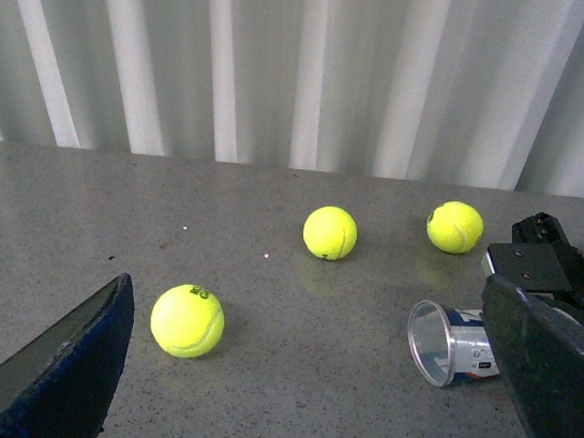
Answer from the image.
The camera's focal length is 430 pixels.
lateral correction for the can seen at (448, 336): right
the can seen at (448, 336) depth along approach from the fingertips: 18.5 cm
